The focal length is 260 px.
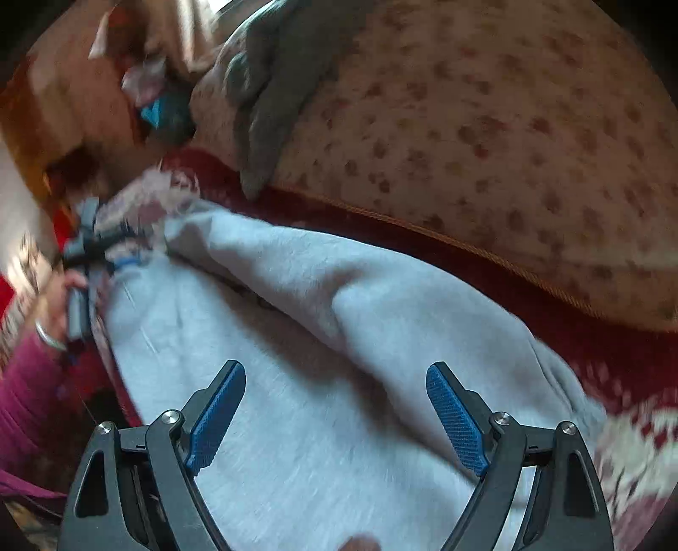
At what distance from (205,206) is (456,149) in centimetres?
54.5

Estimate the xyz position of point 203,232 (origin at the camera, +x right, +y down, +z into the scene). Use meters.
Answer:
(-0.181, -0.081, 0.317)

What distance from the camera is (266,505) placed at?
15.5cm

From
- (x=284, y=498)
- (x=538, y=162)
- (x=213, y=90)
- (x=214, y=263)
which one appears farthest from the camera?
(x=213, y=90)

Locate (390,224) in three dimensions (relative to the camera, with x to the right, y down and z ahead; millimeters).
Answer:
(83, -103, 386)

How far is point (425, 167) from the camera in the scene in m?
0.32

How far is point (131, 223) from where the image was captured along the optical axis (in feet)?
1.62

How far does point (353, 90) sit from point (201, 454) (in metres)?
0.48

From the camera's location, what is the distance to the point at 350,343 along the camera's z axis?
6.99 inches

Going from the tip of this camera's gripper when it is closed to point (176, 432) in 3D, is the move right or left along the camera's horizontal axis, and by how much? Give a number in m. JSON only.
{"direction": "left", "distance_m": 0.052}

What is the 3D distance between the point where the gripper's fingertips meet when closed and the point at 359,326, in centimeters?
4.9

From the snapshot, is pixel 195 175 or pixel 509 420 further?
pixel 195 175

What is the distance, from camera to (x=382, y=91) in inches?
12.23

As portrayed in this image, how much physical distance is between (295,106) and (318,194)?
0.609 feet

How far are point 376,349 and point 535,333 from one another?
0.23 meters

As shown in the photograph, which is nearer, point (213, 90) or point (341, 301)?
point (341, 301)

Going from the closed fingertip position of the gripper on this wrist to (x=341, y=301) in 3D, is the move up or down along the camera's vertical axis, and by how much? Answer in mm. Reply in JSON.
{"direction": "up", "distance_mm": 30}

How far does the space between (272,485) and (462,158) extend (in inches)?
16.42

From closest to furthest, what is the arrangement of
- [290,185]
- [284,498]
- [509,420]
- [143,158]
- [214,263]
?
[509,420], [284,498], [214,263], [290,185], [143,158]

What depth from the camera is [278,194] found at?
499 mm

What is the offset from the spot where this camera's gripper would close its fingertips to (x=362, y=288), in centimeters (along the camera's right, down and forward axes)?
(1.7, -3.9, 5.3)

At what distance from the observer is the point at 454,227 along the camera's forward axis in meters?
0.32

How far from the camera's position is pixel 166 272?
39.8 centimetres

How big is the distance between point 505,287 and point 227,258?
0.34m

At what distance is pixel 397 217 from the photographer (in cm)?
37.3

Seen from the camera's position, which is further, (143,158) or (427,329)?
(143,158)

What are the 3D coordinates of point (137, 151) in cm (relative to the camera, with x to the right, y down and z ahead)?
(-110.9, -78.9, 97.8)
